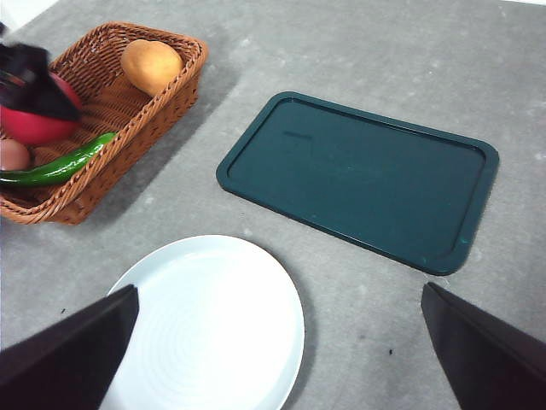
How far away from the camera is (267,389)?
0.978 feet

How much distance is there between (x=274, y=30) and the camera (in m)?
0.584

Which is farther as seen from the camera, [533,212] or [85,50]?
[85,50]

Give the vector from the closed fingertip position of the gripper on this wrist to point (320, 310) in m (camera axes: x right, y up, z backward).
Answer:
(0.034, -0.063, -0.211)

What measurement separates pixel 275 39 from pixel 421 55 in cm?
20.6

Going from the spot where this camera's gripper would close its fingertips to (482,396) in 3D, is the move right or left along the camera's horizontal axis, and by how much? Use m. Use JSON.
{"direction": "right", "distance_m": 0.047}

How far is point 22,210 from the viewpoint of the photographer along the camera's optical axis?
0.355 m

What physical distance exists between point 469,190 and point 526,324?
0.424 ft

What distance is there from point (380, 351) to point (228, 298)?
136 mm

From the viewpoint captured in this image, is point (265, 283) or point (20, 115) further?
point (20, 115)

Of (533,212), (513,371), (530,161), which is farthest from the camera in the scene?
(530,161)

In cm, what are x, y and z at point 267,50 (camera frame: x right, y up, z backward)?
(-1.8, 22.1, -55.8)

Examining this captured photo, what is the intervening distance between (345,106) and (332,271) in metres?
0.212

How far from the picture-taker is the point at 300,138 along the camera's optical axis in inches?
17.60

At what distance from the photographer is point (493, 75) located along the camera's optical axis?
0.469 meters

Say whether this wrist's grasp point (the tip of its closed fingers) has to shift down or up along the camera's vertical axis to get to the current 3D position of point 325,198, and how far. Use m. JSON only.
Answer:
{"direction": "up", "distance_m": 0.035}

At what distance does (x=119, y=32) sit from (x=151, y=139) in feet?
0.595

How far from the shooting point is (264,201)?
39.8cm

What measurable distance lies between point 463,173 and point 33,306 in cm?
44.2

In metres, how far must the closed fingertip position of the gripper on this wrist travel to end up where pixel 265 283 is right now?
0.225

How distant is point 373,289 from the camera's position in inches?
13.34

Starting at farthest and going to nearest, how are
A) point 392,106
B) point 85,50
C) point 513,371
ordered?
point 85,50
point 392,106
point 513,371

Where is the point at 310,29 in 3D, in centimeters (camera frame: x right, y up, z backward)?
(4.6, 25.9, -57.3)

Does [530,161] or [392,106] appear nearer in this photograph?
[530,161]

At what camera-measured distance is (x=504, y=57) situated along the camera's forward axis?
1.588 ft

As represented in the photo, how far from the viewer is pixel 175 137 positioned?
48.0cm

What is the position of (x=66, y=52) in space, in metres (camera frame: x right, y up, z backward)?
(-0.274, 0.195, -0.498)
